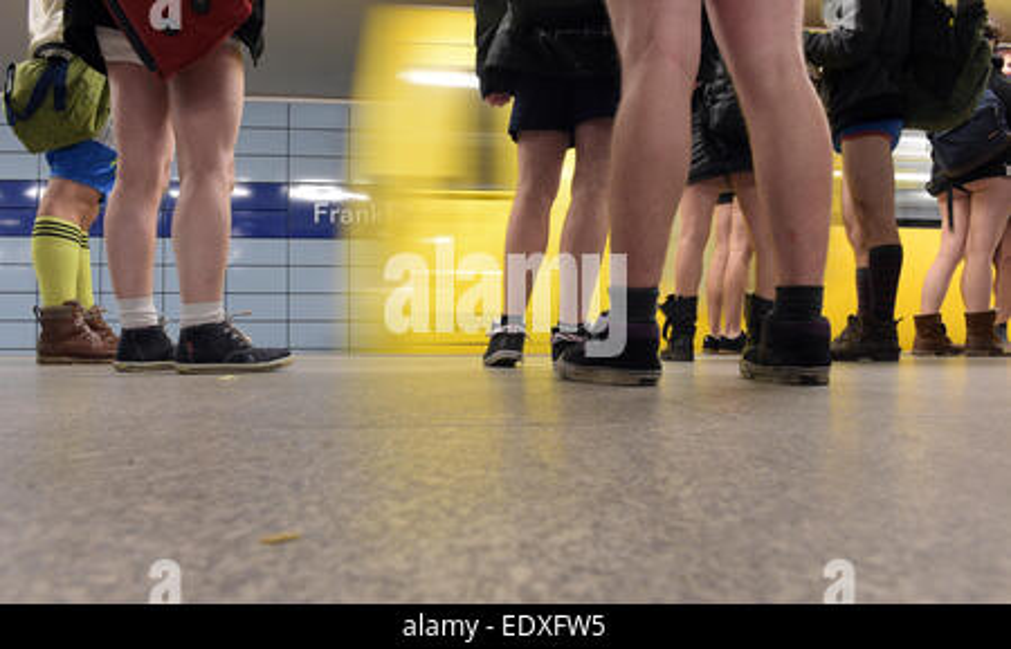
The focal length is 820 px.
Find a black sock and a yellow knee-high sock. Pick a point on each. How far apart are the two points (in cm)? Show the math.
Black sock: pixel (884, 281), depth ≈ 232.9 cm
Yellow knee-high sock: pixel (57, 259), depth ≈ 234.4 cm
Gap in the image plane ≈ 235.2 cm
Depth gap = 234.4 − 232.9 = 1.5 cm
Straight-line distance = √(gap in the image plane² + depth gap²) = √(235.2² + 1.5²) = 235.2 cm
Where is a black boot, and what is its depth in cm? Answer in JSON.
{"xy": [679, 328], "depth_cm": 264.8}
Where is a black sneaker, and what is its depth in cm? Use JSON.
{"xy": [223, 351], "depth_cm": 175.5}
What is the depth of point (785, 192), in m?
1.49
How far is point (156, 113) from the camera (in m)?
1.82
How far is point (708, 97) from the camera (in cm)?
260.8
